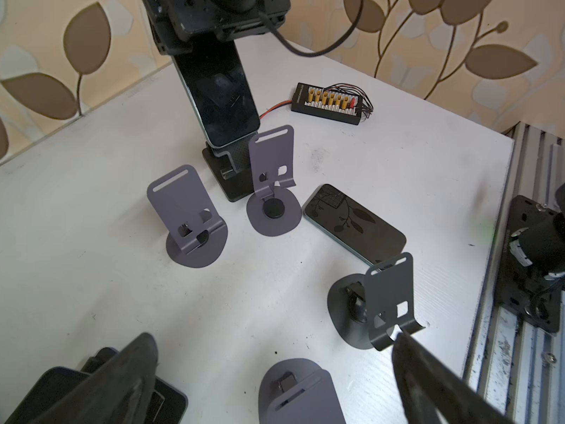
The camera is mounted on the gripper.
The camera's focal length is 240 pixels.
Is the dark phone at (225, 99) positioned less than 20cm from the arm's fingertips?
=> No.
